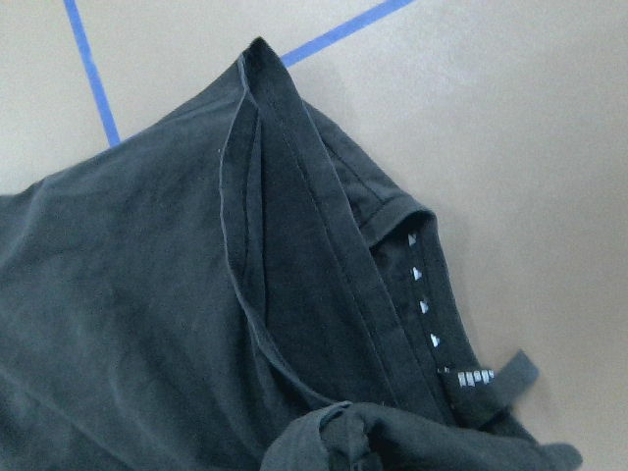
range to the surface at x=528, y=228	270 mm
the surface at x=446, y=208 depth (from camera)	283 mm
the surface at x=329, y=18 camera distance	321 mm
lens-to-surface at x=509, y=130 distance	281 mm
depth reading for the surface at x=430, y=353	265 mm
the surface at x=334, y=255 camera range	280 mm
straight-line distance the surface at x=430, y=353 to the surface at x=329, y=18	237 mm
